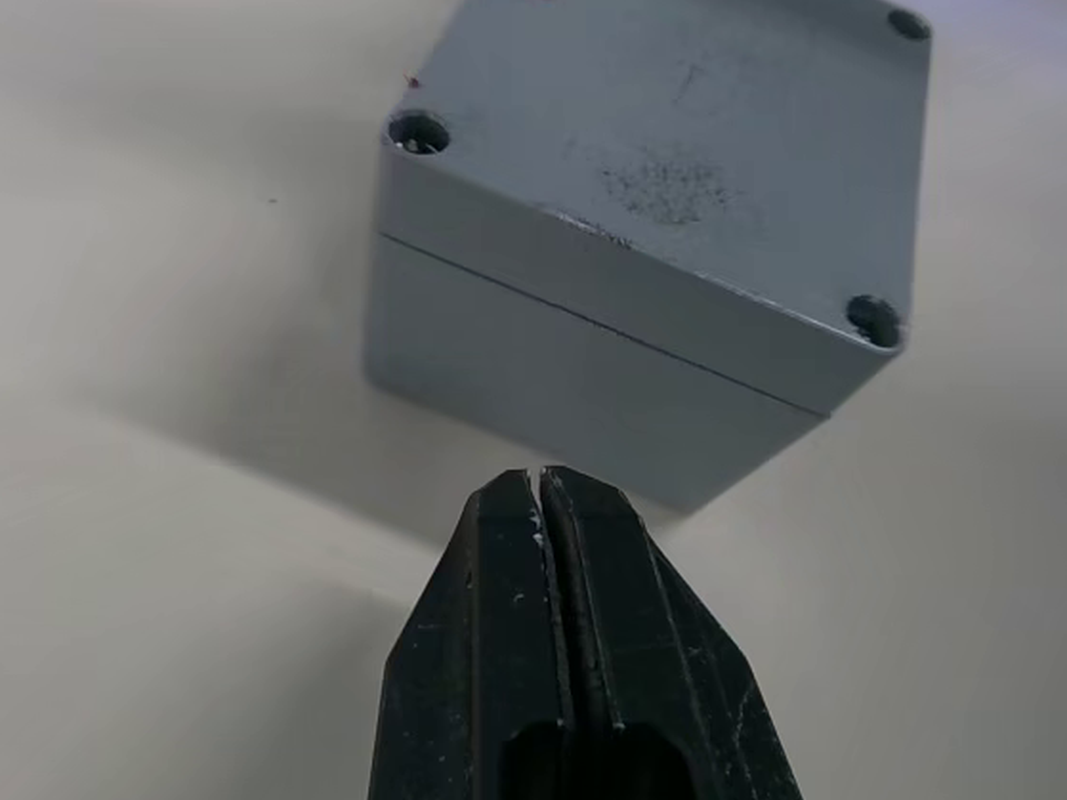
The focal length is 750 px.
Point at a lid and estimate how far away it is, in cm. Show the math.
Position in the image: (674, 159)
Opposite edges: (441, 43), (912, 231)
Apparent size = √((912 − 441)² + (231 − 43)²) = 507 px
Actual size ≈ 7.7 cm
Depth = focal length × actual size / apparent size = 750 × 7.7 / 507 = 11.4 cm
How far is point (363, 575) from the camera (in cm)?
13.3
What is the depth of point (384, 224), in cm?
11.3
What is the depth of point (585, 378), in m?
0.126
